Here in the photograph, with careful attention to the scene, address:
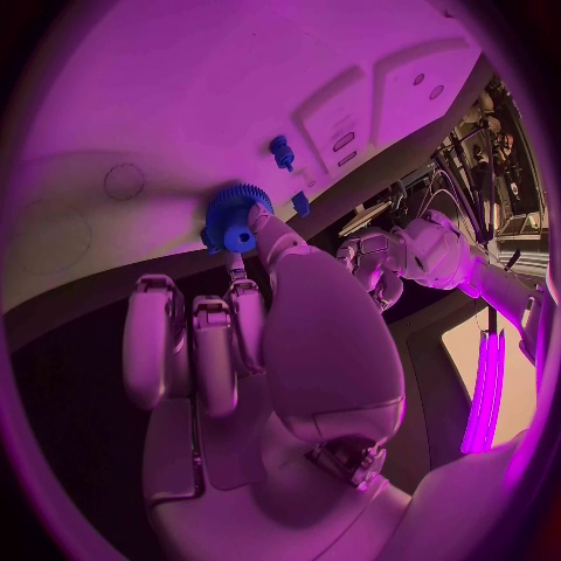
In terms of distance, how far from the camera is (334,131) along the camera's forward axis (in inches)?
3.83

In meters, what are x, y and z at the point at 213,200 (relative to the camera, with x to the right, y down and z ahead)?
(-0.050, -0.051, 0.112)

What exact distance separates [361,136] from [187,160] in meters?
0.152

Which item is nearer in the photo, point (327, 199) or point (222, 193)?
point (222, 193)

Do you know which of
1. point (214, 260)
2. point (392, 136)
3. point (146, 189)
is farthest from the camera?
point (214, 260)

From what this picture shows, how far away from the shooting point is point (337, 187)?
245 mm

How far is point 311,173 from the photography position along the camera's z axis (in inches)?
6.32

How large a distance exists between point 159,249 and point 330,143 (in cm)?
17.6

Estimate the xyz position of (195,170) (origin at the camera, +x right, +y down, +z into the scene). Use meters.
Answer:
(-0.050, -0.055, 0.081)

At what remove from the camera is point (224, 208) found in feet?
0.366

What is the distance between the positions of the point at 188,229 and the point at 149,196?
0.061 m

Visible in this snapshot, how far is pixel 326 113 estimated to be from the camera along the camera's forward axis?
78 millimetres

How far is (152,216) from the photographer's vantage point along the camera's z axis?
8.8 cm

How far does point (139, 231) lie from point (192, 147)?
0.228 feet

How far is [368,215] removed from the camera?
1237 millimetres

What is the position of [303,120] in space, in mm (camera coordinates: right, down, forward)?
(17, -81, 80)

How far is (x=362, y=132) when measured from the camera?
0.111 meters

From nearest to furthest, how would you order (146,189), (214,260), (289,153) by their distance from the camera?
(146,189) → (289,153) → (214,260)

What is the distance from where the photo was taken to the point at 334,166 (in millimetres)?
153

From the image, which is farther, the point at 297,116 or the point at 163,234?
the point at 163,234

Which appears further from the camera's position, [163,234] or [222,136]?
[163,234]

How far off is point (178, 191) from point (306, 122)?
3.60 inches
